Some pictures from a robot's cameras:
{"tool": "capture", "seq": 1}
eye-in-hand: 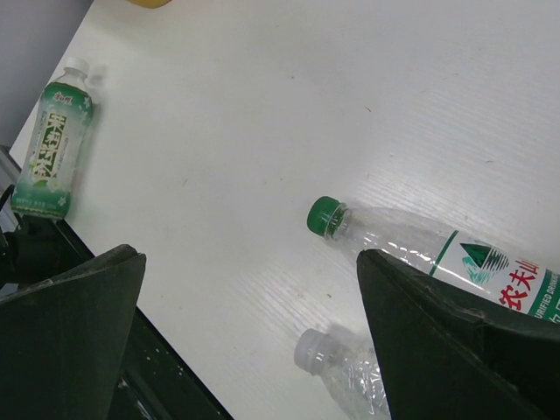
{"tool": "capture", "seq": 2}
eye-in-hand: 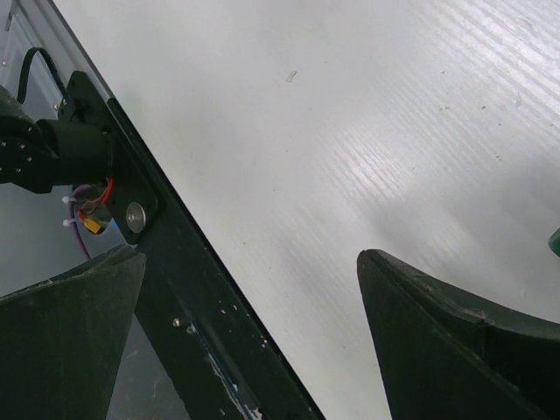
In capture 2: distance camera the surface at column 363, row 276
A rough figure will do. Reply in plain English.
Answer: The depth is 148 mm.
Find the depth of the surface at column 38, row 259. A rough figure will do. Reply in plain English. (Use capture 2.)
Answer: Roughly 514 mm.
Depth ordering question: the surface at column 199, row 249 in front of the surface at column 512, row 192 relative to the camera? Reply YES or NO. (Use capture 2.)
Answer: NO.
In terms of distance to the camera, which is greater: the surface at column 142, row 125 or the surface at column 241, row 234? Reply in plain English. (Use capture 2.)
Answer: I'd go with the surface at column 142, row 125.
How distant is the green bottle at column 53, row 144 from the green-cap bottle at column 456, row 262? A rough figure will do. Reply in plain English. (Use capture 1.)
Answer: They're about 472 mm apart.
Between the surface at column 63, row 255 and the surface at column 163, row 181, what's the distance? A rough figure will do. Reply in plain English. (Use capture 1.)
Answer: It comes to 174 mm.
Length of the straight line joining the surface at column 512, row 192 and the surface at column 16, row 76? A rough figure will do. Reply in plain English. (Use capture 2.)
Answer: Around 597 mm, point to point.
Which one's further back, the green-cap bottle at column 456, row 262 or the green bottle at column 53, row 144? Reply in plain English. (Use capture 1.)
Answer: That would be the green bottle.
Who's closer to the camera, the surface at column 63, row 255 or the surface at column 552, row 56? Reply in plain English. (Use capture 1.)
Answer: That's the surface at column 552, row 56.
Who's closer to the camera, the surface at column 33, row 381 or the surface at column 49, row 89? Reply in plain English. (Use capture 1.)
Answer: Looks like the surface at column 33, row 381.
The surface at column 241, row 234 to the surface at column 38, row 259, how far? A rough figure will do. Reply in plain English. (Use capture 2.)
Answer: About 385 mm.
